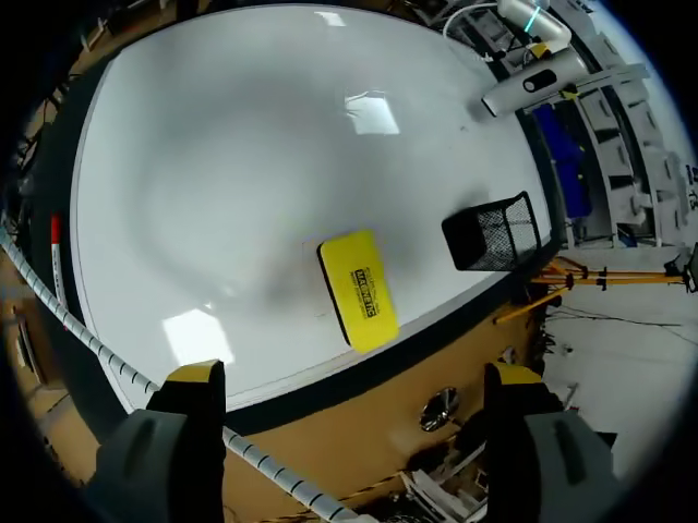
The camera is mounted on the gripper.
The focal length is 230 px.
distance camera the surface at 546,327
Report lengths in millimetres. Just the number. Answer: 1807
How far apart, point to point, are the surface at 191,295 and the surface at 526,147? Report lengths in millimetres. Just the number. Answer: 706
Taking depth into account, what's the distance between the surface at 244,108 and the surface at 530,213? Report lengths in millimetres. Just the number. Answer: 344
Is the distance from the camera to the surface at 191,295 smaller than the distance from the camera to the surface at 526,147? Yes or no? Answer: Yes.
